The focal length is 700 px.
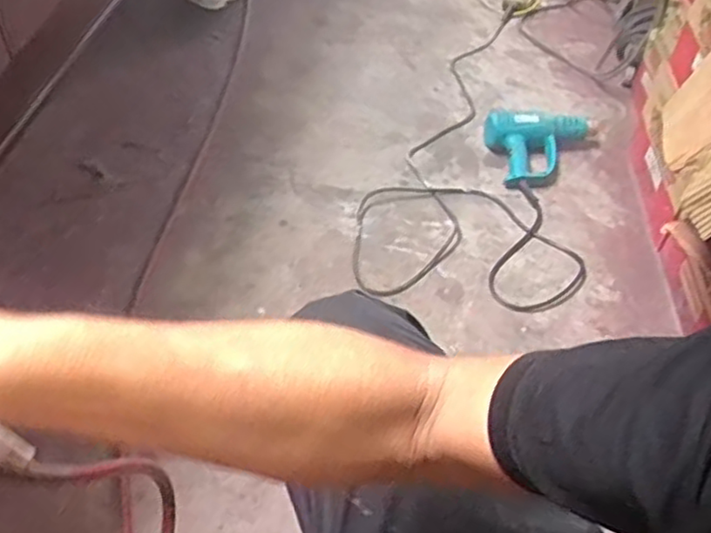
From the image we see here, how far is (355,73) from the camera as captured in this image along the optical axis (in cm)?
157.1

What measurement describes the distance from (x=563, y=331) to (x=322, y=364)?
2.737 feet

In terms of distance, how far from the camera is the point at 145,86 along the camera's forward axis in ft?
4.75

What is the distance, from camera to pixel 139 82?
1.44 meters

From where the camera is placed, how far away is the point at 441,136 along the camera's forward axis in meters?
1.43

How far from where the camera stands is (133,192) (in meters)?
1.36

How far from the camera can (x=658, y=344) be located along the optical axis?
325mm

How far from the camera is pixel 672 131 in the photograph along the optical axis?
0.86 meters

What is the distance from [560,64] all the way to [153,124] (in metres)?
0.87

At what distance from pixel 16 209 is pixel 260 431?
1.21 metres

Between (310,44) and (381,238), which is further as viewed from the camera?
(310,44)

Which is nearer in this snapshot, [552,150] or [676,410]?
[676,410]

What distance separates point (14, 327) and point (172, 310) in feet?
3.12

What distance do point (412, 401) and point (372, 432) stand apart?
2.6 cm

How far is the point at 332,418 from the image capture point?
350 mm

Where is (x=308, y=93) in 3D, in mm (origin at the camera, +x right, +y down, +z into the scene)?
(-105, -382, 1537)

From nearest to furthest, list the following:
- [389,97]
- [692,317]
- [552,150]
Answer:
1. [692,317]
2. [552,150]
3. [389,97]

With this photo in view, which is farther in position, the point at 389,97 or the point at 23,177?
the point at 389,97

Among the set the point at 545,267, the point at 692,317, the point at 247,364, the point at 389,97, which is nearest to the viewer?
the point at 247,364

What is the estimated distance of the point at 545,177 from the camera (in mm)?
1291

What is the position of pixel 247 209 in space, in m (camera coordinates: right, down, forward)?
(-0.207, -0.110, 1.340)

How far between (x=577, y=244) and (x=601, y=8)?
2.001ft

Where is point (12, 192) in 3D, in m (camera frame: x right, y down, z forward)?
(-0.663, -0.142, 1.346)
